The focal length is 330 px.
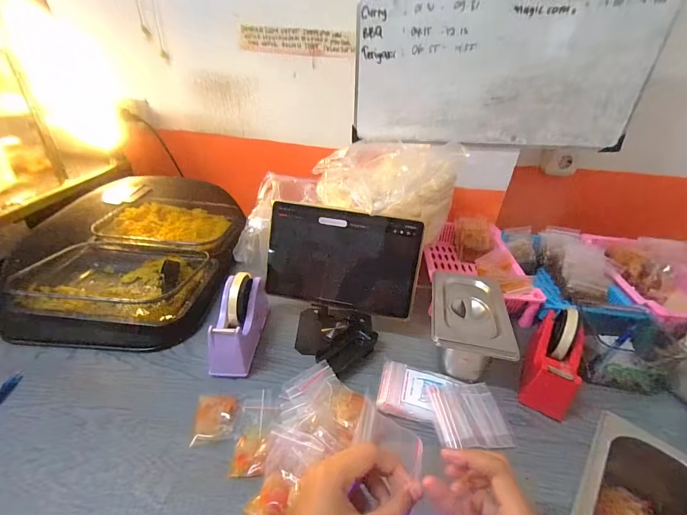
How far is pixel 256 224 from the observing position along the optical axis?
64.1 cm

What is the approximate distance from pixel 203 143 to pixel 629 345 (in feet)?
3.694

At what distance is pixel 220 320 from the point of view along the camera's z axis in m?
0.533

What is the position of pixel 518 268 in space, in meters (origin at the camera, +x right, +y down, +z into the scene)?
(0.367, 0.023, 0.697)

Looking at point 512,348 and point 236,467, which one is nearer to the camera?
point 236,467

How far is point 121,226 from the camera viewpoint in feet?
2.508

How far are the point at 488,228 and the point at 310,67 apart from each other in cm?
63.7

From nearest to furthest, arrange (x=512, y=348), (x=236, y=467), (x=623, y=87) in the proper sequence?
(x=236, y=467)
(x=512, y=348)
(x=623, y=87)

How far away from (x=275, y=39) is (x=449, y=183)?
2.040 ft

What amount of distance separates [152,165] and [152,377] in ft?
2.326

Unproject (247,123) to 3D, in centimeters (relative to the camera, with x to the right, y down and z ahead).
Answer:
(-29.0, -40.5, 100.5)

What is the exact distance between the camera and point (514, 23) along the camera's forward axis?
2.089 ft

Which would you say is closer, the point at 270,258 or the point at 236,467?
the point at 236,467

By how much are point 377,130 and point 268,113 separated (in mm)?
389

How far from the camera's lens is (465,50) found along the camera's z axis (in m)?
0.669

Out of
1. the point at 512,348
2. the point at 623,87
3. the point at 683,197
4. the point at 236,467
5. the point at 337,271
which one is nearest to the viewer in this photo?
the point at 236,467

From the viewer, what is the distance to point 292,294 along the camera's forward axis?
57.8cm

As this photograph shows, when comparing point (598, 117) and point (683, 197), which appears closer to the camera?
point (598, 117)

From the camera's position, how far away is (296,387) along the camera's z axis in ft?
1.537

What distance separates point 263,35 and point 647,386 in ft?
3.588

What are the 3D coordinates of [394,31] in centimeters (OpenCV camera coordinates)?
(10.0, -44.8, 65.9)

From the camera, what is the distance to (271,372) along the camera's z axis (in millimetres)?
518

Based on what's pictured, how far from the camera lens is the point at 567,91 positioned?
2.262ft
